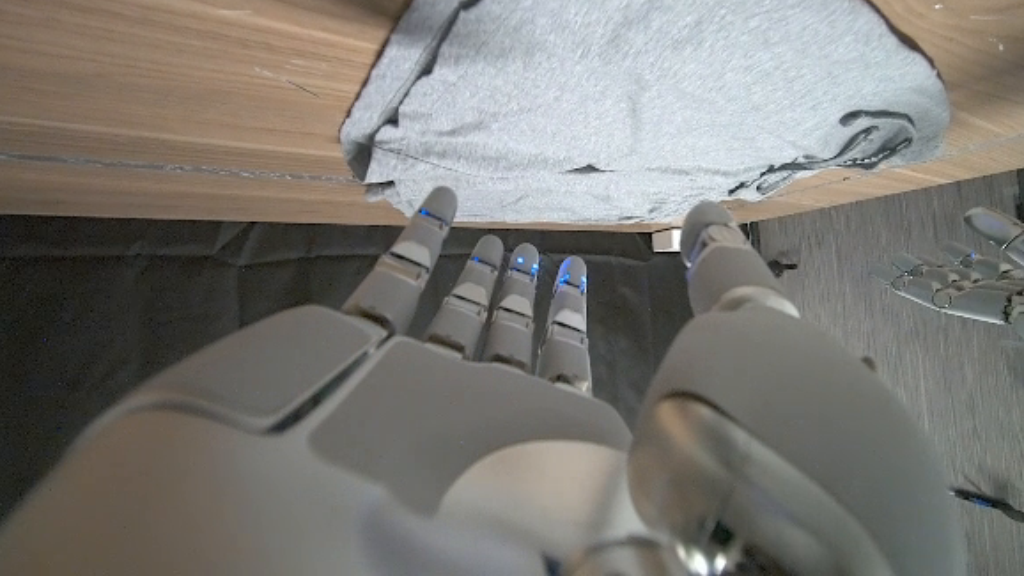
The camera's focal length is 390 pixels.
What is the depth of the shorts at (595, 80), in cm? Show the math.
Real span ≈ 38.2 cm
Edges: (365, 80), (939, 80)
Span in the image = 939 - 365 = 574 px
Distance = focal length · real span / span in the image = 390 · 38.2 / 574 = 26.0 cm
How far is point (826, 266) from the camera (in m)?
1.885
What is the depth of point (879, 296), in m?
1.725
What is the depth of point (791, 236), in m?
1.979
